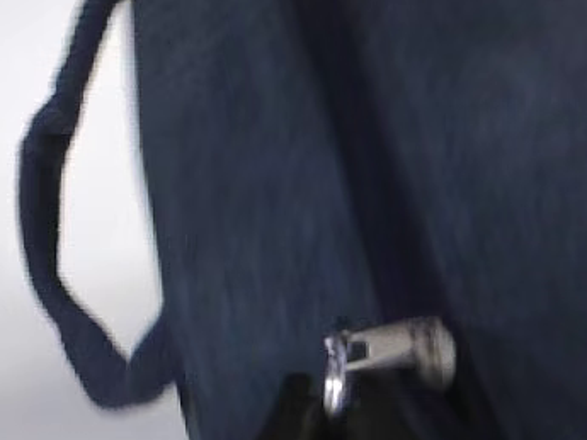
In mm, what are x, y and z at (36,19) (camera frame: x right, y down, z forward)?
(-129, -101, 437)

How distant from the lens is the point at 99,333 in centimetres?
36.5

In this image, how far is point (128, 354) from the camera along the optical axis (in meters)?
0.360

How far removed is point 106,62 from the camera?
0.422 metres

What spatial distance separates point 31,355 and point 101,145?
104mm

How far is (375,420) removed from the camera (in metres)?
0.100

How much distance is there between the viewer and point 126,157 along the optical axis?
0.400 metres

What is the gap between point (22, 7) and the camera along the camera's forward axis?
1.448ft

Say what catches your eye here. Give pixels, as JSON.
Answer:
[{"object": "lunch bag", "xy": [470, 170]}]

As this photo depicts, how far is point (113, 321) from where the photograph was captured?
0.368 metres

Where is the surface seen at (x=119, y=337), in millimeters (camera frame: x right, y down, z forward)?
(-75, 51, 364)

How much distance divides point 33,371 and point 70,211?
7.5cm

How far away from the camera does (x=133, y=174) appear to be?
39.6 centimetres
